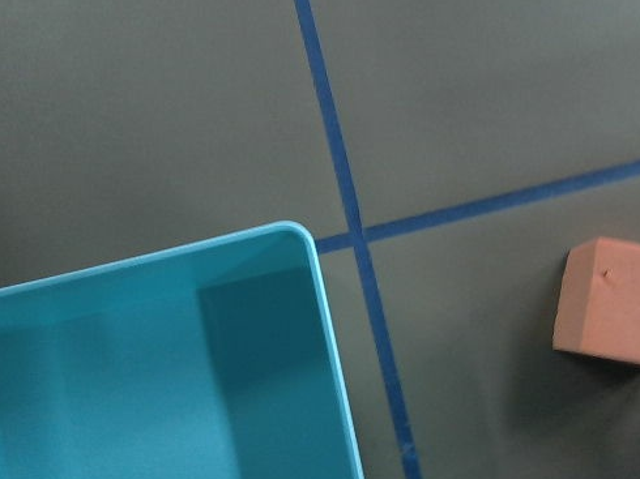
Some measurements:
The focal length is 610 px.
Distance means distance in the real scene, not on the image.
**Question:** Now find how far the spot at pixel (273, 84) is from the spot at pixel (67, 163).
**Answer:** Approx. 0.149 m

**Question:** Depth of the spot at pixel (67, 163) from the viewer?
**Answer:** Approx. 0.420 m

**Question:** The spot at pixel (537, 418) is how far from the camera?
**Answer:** Approx. 0.366 m

